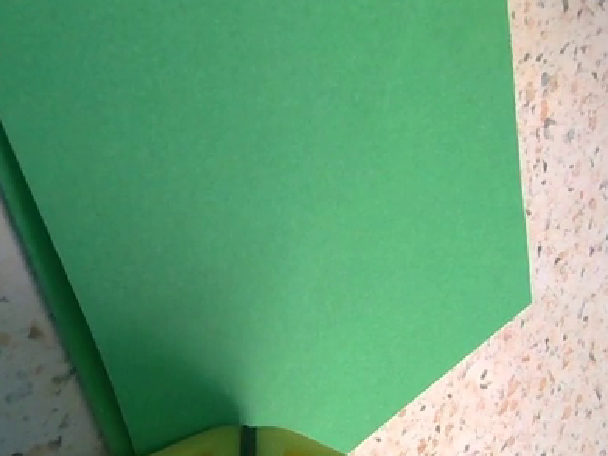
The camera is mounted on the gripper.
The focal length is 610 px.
Based on this photo, what's the distance between the spot at pixel <285, 33> and the spot at pixel <282, 260>? Measure in centimeters.
3.3
How far into the scene is the spot at pixel <282, 260>, counting from the camera? Measure in centimeters.
9.3
From the spot at pixel <602, 425>, how far is the spot at pixel <534, 5>? Measure in centimeters.
12.3
Please verify whether the lens is less than 3.7 cm from the spot at pixel <285, 33>. Yes or no?
No.
Seen from the camera, which is farther off, the spot at pixel <602, 425> or the spot at pixel <366, 17>?
spot at pixel <602, 425>
